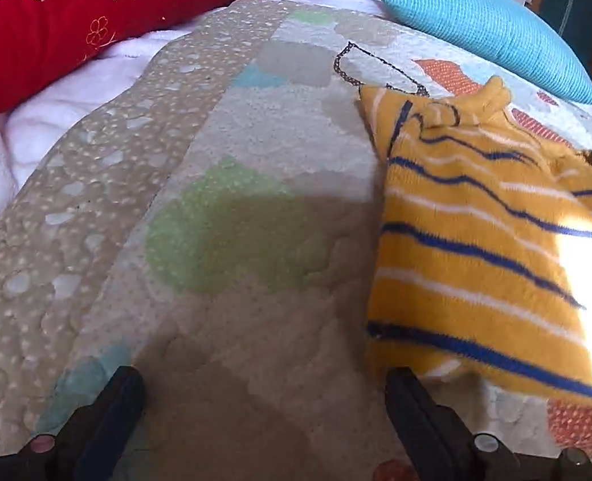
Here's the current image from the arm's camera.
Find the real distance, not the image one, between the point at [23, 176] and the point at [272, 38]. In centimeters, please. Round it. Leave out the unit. 30
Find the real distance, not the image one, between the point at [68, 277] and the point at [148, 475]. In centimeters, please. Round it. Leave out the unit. 9
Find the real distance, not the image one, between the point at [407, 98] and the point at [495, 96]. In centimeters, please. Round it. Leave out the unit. 7
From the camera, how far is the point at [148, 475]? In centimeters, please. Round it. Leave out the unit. 9
